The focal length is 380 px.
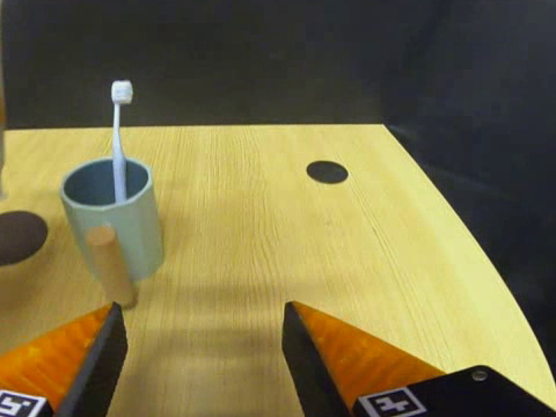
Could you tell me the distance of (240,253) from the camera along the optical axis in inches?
13.38

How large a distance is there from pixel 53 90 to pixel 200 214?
1.017 feet

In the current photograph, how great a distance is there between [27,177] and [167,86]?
236 mm

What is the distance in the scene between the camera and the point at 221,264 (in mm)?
326

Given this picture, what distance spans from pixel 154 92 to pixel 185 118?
0.066 metres

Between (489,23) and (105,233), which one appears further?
(489,23)

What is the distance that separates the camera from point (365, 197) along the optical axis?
42.1cm

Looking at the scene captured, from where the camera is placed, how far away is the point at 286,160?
1.556 ft

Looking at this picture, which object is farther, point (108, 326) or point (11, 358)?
point (108, 326)

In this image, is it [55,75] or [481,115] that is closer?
[55,75]

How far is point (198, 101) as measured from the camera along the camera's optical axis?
48.9cm

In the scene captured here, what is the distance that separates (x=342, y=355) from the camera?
0.118 metres

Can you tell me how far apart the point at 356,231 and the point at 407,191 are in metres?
0.110

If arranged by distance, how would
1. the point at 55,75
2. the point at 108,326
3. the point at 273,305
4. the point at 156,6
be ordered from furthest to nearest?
the point at 55,75 → the point at 156,6 → the point at 273,305 → the point at 108,326

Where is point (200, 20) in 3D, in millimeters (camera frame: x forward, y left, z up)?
(389, 85, 257)

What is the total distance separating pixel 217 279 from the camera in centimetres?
31.1

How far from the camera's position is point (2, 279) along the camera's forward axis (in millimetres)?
266

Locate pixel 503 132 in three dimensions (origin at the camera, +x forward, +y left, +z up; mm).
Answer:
(482, -352, 110)

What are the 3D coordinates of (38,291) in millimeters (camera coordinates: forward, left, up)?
(267, 199, -91)

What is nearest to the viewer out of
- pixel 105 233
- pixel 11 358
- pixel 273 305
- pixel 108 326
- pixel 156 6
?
pixel 11 358

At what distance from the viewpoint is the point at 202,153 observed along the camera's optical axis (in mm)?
473

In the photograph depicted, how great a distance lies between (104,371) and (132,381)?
13.6cm

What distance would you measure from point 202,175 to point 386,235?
0.225 metres
